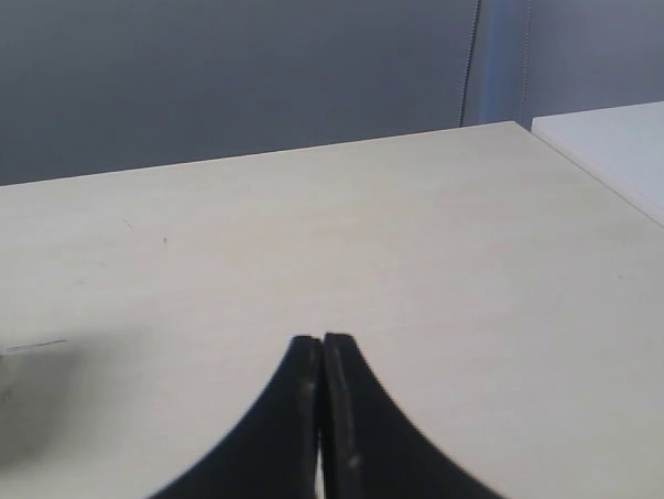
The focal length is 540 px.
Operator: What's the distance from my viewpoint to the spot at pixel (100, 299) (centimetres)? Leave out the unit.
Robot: 44.3
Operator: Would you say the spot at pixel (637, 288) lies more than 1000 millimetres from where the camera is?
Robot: no
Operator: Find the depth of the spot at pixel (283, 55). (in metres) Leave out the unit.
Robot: 0.830
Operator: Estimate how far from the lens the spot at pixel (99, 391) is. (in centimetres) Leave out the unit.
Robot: 36.3
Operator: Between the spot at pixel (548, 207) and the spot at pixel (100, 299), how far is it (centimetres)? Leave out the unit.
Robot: 40.8
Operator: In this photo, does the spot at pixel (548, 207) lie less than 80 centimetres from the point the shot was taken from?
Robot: yes
